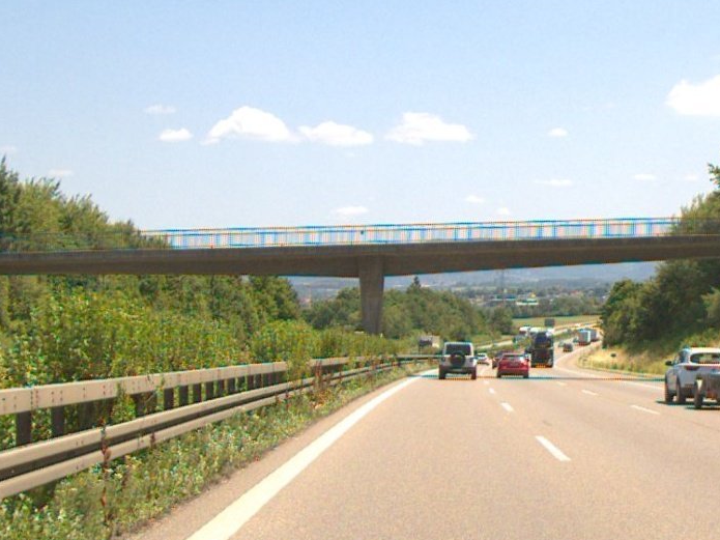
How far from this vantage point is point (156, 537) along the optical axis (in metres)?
13.0

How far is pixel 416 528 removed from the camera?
45.2ft

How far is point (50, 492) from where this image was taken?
1387cm

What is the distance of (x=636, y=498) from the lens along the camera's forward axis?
16.6 m

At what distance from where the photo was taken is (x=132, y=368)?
18.9 meters

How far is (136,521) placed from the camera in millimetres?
13763

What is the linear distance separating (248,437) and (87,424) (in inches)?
233

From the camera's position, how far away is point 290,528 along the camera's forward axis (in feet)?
44.6

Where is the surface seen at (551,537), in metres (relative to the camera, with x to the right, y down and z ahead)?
(1.53, 2.04, 13.26)

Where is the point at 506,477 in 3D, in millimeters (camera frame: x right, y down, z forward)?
(1666, 2265, 19019)

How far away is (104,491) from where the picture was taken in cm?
1370

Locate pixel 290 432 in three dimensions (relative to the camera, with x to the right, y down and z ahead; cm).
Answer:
(-113, 256, 2757)

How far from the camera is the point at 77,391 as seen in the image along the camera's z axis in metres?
15.3
